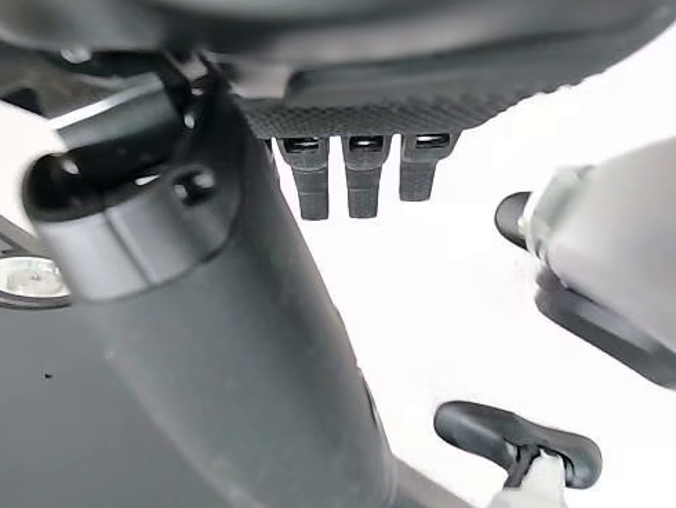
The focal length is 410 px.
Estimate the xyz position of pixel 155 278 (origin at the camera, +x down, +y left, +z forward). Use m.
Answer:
(0.003, 0.024, 0.053)

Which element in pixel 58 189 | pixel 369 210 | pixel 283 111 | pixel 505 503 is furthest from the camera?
pixel 505 503

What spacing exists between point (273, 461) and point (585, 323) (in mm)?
227

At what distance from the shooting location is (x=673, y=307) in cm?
17.4

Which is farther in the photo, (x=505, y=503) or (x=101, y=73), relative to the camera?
(x=505, y=503)

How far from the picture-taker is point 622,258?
7.76 inches

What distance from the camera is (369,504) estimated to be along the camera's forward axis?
0.288 feet

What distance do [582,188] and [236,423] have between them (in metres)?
0.23

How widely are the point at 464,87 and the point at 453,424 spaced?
21.33 inches

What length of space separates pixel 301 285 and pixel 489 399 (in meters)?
0.53

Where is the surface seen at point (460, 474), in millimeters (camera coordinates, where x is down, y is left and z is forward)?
(284, -156, 548)

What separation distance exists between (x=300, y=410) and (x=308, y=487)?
19 mm

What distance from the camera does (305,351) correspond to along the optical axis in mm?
69

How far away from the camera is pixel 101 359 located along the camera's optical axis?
1.837ft

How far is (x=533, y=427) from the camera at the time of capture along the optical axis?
0.52 metres

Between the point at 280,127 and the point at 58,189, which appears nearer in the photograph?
the point at 58,189

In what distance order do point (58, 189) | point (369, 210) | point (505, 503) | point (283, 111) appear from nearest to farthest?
point (58, 189)
point (283, 111)
point (369, 210)
point (505, 503)

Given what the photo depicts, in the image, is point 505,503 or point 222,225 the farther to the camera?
point 505,503

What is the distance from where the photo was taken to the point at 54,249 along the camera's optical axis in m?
0.05

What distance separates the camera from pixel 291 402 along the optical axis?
0.07 m

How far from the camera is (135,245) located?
5.1 cm

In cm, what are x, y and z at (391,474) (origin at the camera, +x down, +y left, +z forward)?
(5.0, -1.2, 9.6)
